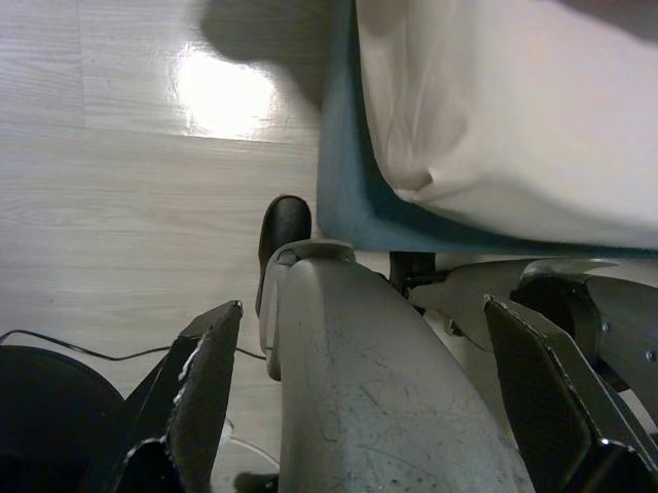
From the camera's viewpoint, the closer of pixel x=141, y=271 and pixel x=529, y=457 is pixel x=529, y=457.
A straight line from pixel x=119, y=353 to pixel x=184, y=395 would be 24.7 inches long.
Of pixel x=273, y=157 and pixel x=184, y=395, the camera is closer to pixel x=184, y=395.
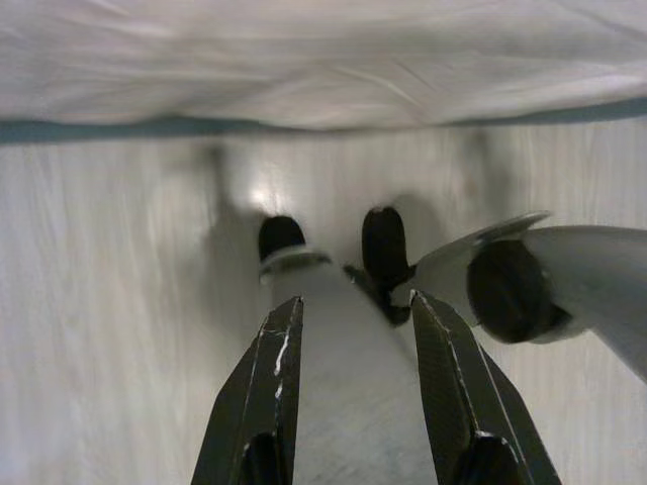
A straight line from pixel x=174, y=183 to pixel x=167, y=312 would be 7.2 inches long.
